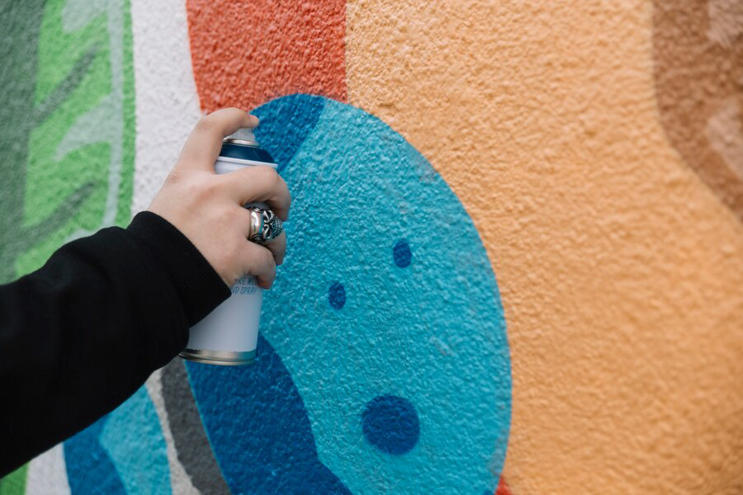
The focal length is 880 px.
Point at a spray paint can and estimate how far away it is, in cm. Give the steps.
Pixel: (246, 294)
Edges: (224, 365), (248, 129)
Size in pixels = sqrt((248 - 224)^2 + (365 - 129)^2) = 237 px
Actual size ≈ 19.8 cm
Depth = focal length * actual size / size in pixels = 880 * 19.8 / 237 = 73.5 cm
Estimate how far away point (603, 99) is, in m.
0.649
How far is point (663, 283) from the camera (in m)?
0.629
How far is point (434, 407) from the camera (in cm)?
75.2
